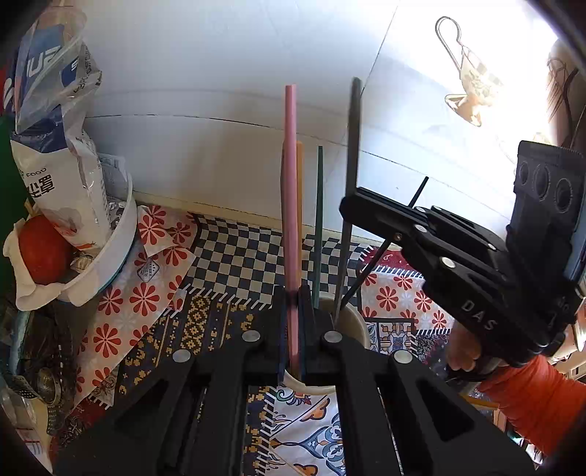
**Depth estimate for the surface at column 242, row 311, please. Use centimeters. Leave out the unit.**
25.6

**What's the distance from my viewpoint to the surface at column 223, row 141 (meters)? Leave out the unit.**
0.201

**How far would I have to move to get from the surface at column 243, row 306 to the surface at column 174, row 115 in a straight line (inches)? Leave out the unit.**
9.0

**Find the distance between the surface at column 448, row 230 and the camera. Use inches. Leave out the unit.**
4.8

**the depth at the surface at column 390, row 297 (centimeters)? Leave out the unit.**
30.8

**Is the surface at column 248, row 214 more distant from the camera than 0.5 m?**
no

